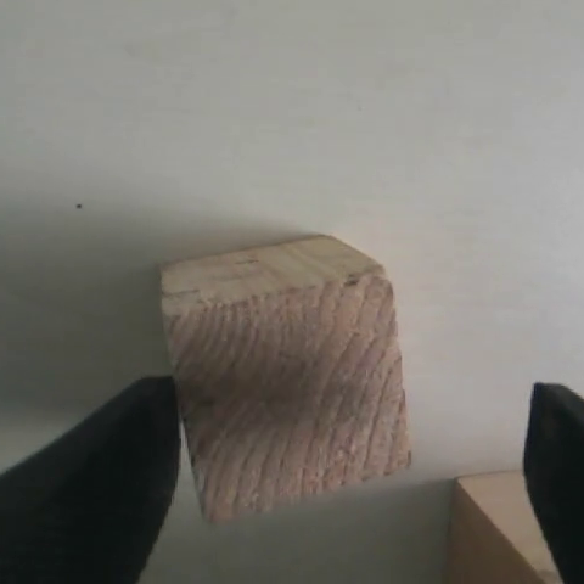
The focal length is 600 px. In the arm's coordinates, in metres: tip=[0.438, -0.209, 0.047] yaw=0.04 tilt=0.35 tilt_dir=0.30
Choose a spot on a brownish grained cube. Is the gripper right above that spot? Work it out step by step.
Brownish grained cube: pixel (281, 331)
Going straight down, the gripper lands at: (342, 396)
Gap right in the image ≈ -0.012 m
Gap up in the image ≈ 0.017 m
Image right, in the arm's axes = (cos(yaw), sin(yaw)) = (cos(0.04), sin(0.04)) = (0.999, 0.040)
Image up, in the arm's axes = (-sin(yaw), cos(yaw)) = (-0.040, 0.999)
Move = gap right × image right + gap up × image up = -0.012 × (0.999, 0.040) + 0.017 × (-0.040, 0.999) = (-0.013, 0.017) m
Goal = tip + move = (0.438, -0.209) + (-0.013, 0.017) = (0.425, -0.192) m
Distance to move = √((-0.013)² + 0.017²) = 0.021 m
Lined up (within 0.02 m)? 0.021 ≥ 0.02, so no
